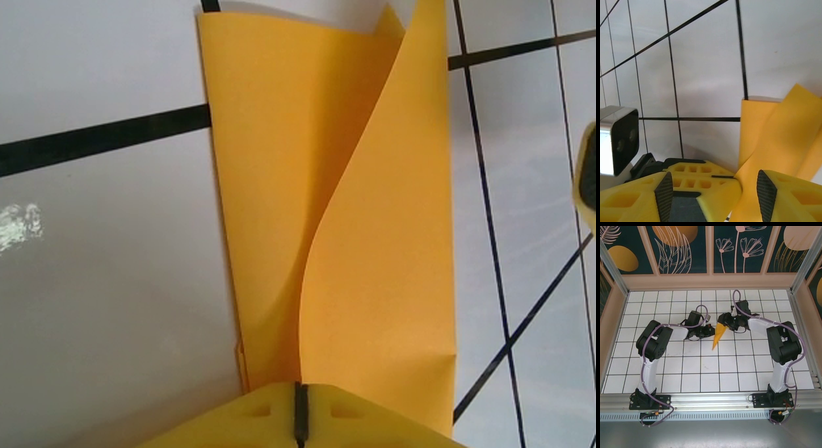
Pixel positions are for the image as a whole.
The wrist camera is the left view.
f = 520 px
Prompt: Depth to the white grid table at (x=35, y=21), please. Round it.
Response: Looks like 7 cm.

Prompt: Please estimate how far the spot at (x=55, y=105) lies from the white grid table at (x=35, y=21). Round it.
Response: Estimated: 1 cm.

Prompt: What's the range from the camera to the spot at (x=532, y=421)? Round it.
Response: It's roughly 20 cm from the lens.

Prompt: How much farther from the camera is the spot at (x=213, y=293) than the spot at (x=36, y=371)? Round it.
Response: It's 2 cm deeper.

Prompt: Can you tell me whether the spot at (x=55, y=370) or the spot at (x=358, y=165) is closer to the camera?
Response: I'd say the spot at (x=55, y=370).

